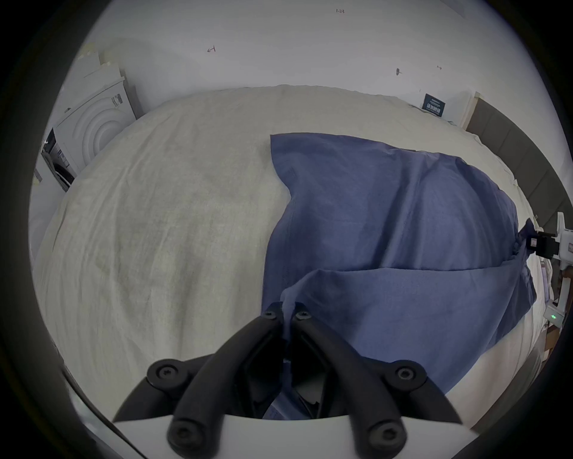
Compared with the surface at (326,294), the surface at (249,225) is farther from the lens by 37 millimetres.
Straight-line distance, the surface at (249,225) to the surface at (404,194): 184 millimetres.
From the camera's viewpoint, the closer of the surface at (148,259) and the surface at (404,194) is the surface at (148,259).
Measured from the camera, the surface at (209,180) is 196 millimetres away.
